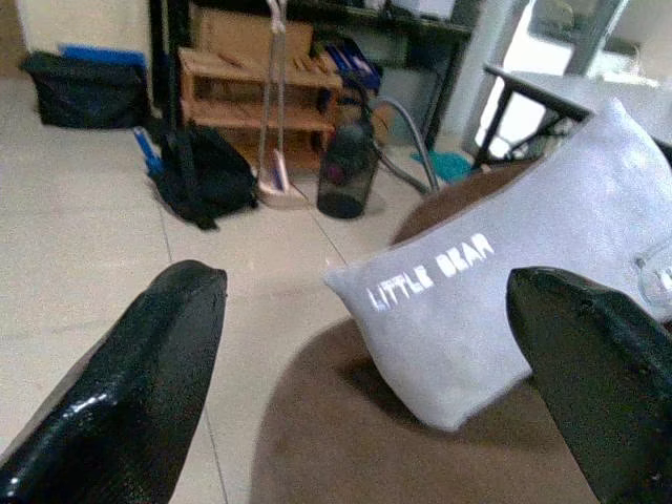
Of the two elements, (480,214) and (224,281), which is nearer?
(224,281)

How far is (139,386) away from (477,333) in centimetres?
41.7

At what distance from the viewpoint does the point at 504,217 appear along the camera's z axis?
447 millimetres

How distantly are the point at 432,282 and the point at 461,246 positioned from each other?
0.164 ft

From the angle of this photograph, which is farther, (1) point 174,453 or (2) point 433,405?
(2) point 433,405

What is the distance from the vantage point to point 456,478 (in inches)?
18.21

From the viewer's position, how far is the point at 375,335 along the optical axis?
45.7 cm

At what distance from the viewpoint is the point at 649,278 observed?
1.416ft

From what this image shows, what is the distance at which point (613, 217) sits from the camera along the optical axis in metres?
0.422

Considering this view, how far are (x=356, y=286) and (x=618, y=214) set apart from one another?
0.899ft

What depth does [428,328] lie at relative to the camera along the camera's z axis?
442mm

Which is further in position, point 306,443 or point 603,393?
point 306,443

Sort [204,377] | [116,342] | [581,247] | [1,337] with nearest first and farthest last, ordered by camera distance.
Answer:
1. [116,342]
2. [204,377]
3. [581,247]
4. [1,337]

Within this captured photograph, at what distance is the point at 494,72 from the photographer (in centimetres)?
98.4

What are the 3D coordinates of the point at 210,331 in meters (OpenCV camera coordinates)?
(-0.027, 0.018, 0.092)

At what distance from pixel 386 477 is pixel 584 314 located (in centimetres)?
44.1

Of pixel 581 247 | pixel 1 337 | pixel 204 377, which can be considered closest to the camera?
pixel 204 377

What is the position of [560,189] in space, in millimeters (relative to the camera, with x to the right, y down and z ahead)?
(230, -62, 437)

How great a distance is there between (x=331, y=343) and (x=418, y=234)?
0.665ft

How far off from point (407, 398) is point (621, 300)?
16.91 inches

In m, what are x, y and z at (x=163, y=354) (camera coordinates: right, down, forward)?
(-0.027, 0.016, 0.066)

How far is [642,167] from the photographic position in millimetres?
427

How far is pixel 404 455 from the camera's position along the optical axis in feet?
1.558
